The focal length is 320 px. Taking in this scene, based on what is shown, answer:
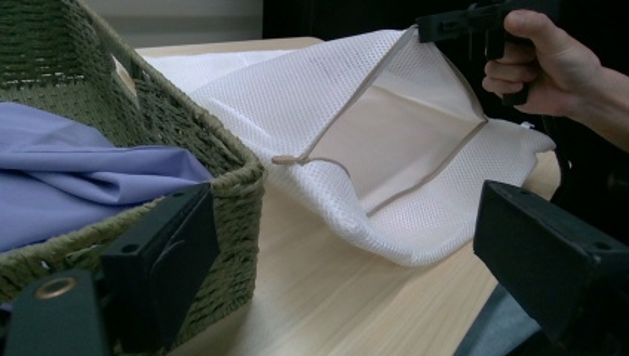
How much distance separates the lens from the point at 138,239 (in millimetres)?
66

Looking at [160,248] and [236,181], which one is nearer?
[160,248]

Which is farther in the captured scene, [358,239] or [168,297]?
[358,239]

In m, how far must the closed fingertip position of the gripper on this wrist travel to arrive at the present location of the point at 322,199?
0.123

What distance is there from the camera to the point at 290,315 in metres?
0.219

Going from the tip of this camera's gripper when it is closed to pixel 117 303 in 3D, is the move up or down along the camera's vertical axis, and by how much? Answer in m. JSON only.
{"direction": "down", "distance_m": 0.018}

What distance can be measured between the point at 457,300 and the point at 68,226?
0.268 metres

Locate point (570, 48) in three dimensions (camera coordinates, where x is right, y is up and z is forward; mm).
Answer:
(239, 120, 295)

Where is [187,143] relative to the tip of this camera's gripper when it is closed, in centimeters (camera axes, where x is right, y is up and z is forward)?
(-8.9, 2.8, 8.6)

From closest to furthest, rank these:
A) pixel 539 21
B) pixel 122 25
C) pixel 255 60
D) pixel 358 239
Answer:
pixel 358 239 < pixel 539 21 < pixel 255 60 < pixel 122 25

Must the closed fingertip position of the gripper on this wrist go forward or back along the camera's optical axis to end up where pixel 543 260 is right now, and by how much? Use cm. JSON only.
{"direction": "back", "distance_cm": 4.1}

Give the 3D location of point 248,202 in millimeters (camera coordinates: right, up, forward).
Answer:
(-31, -12, 155)

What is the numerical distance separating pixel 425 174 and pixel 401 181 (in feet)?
0.125

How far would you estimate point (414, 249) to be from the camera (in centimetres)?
27.8

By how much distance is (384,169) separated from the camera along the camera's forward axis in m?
0.366

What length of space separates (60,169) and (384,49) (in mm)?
262

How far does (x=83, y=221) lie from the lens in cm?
16.8

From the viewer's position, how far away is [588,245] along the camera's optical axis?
0.063 meters

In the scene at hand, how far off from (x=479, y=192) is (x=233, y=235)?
12.16 inches

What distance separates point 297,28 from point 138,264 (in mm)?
1640

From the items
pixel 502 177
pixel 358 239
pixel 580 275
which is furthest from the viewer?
pixel 502 177

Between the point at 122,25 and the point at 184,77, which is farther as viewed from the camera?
the point at 122,25

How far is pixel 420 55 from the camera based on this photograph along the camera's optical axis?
0.356 meters

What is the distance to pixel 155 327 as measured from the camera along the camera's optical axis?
6.6cm

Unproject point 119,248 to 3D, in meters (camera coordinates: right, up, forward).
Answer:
(-0.038, -0.014, 0.063)

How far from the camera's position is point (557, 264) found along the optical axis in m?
0.068

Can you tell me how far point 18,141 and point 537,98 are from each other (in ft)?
1.444
